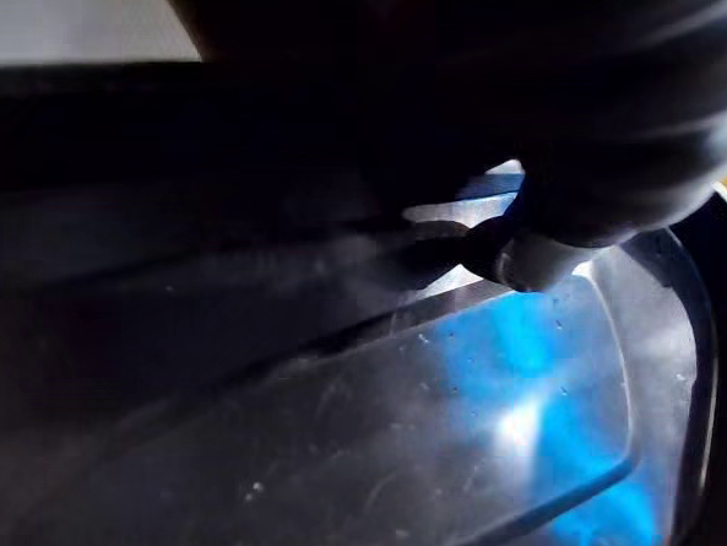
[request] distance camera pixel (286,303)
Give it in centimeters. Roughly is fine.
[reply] 10 cm
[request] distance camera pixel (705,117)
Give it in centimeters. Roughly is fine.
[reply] 4 cm
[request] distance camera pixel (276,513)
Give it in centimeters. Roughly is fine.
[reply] 8 cm
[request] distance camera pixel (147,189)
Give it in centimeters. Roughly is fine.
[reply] 9 cm
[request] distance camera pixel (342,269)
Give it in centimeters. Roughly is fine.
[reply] 10 cm
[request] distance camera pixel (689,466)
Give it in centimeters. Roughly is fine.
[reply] 13 cm
